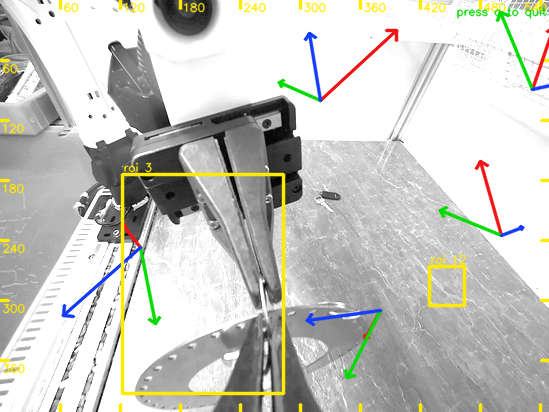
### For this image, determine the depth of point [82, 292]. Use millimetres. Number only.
350

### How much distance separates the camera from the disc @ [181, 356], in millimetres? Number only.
104

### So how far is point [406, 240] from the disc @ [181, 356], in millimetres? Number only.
502

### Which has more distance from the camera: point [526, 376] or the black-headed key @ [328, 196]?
black-headed key @ [328, 196]

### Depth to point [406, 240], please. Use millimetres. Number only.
494

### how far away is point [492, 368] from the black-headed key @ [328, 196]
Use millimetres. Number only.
366

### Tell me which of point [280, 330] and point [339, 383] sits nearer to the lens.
point [280, 330]

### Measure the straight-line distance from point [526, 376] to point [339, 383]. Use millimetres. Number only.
274

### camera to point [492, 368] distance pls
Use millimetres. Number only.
352

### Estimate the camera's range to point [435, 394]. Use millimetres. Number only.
323

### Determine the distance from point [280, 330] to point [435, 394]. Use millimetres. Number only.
373

